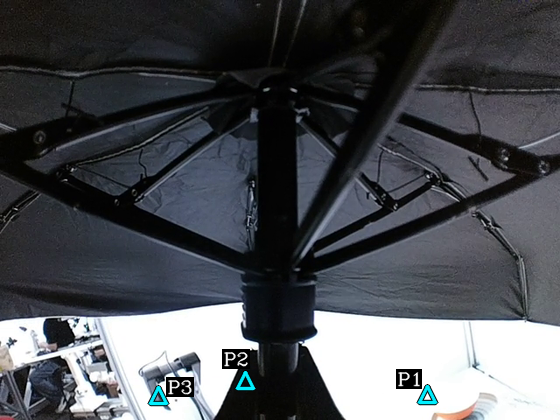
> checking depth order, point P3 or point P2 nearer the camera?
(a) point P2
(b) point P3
a
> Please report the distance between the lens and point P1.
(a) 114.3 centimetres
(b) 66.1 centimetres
b
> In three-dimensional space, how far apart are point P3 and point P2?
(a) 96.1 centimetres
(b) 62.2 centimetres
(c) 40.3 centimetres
c
